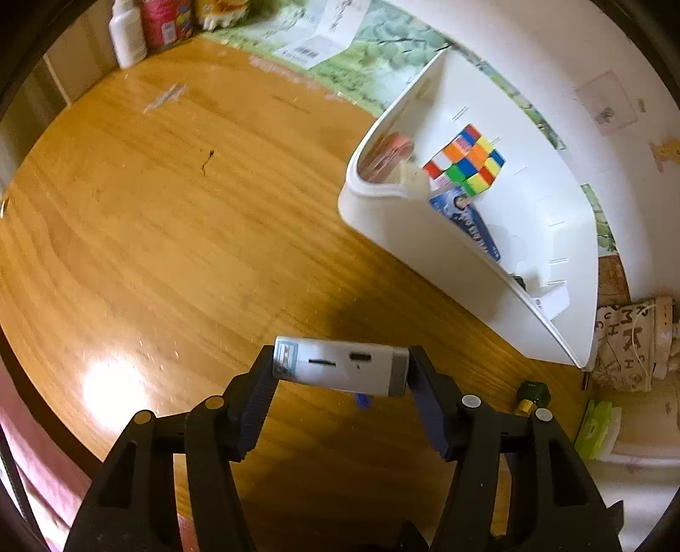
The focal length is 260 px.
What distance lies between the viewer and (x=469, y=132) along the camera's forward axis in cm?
22.9

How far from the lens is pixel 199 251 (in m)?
0.186

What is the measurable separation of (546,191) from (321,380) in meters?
0.423

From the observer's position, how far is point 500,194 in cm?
29.0

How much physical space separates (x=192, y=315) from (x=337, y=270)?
12.4cm

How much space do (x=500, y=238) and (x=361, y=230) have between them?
7.54 inches

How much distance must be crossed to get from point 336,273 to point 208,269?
4.14 inches

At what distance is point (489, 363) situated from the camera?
254 mm

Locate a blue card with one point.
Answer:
(468, 221)

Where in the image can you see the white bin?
(425, 229)

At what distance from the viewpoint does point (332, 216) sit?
8.71 inches

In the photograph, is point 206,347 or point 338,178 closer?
point 206,347

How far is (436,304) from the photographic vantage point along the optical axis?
0.788 ft

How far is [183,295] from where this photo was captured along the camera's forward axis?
0.586 feet

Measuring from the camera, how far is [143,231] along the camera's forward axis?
0.173m

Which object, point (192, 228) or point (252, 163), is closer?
point (192, 228)

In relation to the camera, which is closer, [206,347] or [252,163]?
[206,347]

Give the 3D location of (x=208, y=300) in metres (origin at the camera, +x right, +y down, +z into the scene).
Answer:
(-0.102, 0.013, 0.184)

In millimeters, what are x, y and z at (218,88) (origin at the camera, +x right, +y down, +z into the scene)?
(-134, -216, 205)
